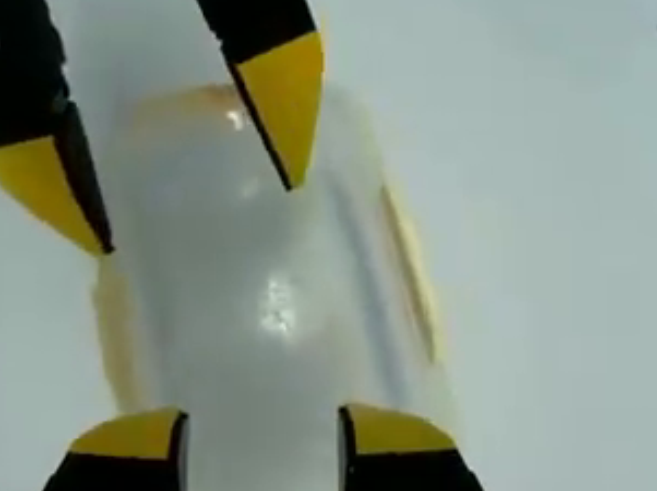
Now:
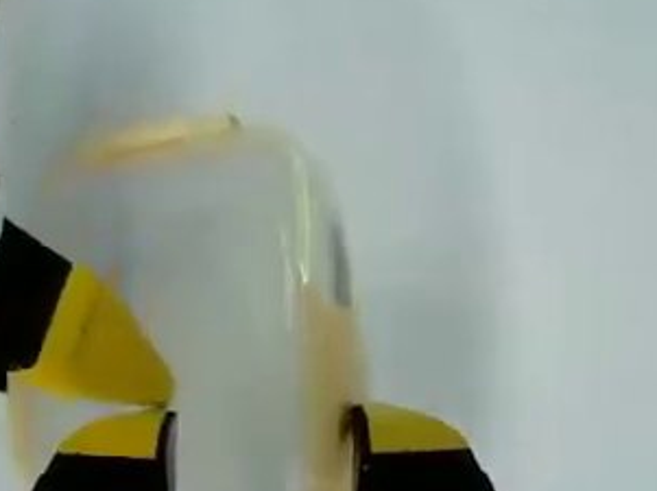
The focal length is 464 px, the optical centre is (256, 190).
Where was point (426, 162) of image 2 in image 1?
[396, 129]
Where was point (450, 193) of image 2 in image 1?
[419, 148]
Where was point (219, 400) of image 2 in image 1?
[267, 353]
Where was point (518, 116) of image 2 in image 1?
[455, 90]
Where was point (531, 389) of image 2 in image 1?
[519, 284]
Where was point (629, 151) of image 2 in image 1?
[541, 106]
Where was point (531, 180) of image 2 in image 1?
[475, 132]
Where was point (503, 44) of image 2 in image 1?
[434, 41]
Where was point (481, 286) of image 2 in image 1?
[459, 213]
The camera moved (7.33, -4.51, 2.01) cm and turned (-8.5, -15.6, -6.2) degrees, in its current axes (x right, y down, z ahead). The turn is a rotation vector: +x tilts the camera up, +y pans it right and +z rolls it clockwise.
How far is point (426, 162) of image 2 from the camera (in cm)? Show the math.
Match in image 1: (396, 129)
Lens distortion: too large to triangulate
Depth by eye ≈ 19.4 cm
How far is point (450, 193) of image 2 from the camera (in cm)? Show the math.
Match in image 1: (419, 148)
Lens distortion: too large to triangulate
Depth by eye ≈ 18.8 cm
